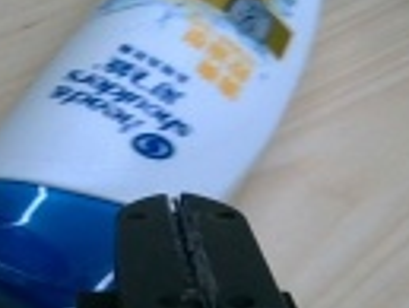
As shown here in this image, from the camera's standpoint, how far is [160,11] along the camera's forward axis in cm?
18.0

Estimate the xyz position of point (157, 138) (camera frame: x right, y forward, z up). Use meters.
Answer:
(-0.011, 0.158, 0.003)

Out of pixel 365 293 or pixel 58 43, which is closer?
pixel 365 293

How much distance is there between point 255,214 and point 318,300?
0.029 metres

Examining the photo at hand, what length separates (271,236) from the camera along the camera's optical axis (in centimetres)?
19.2

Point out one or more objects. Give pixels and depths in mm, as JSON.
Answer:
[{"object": "shampoo bottle", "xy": [141, 112], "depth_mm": 160}]

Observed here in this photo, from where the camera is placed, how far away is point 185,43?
0.577ft

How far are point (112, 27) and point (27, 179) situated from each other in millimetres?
52

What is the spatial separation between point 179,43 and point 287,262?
0.213 ft

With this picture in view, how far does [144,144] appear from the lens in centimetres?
15.6

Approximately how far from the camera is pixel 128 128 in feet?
0.515

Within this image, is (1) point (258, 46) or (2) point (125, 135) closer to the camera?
(2) point (125, 135)

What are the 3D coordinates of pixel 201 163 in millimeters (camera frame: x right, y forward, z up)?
(-1, 163, -2)

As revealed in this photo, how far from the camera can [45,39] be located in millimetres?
220

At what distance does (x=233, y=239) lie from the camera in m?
0.093

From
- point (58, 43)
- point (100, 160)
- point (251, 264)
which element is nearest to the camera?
point (251, 264)

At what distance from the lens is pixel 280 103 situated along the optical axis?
0.192m

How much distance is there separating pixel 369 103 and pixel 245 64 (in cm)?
6.6
